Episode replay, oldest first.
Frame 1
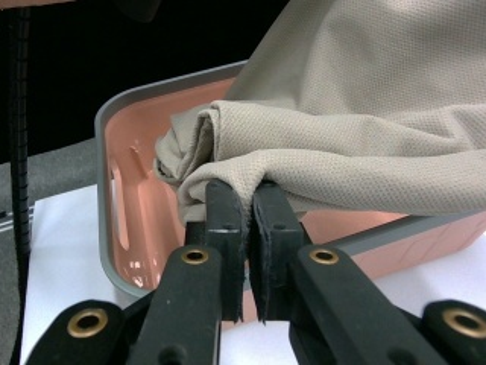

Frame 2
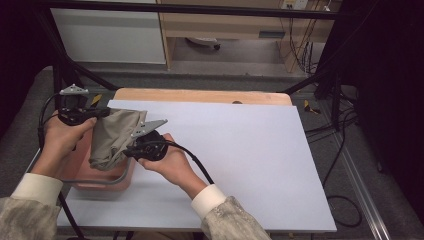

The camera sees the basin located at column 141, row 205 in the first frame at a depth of 295 mm.
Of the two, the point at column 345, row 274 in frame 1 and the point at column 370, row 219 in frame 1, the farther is the point at column 370, row 219 in frame 1.
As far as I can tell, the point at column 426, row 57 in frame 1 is 135 mm from the camera.
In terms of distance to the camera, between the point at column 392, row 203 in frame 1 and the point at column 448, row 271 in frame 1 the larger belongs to the point at column 448, row 271 in frame 1.
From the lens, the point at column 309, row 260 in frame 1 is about 70 mm away.
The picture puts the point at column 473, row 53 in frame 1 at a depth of 130 mm.
